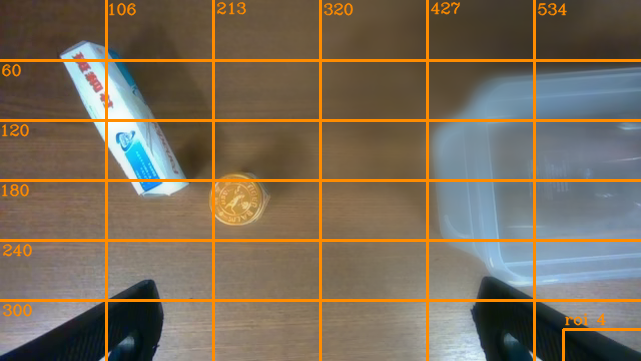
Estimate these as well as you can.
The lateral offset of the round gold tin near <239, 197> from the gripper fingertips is 60 millimeters to the left.
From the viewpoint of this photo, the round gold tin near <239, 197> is 237 millimeters away.
